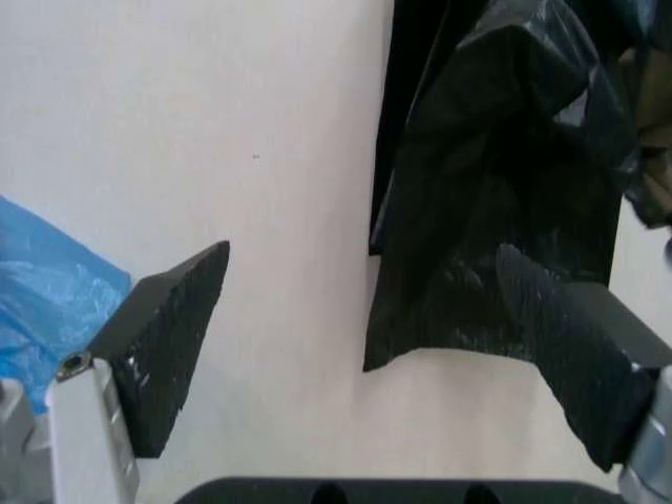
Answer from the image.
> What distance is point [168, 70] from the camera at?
approx. 36.6 cm
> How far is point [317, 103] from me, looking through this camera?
approx. 40.1 cm
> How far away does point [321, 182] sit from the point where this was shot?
approx. 42.3 cm
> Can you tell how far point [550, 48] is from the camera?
approx. 26.3 cm
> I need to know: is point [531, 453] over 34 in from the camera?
no
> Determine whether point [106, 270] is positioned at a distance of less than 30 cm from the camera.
no
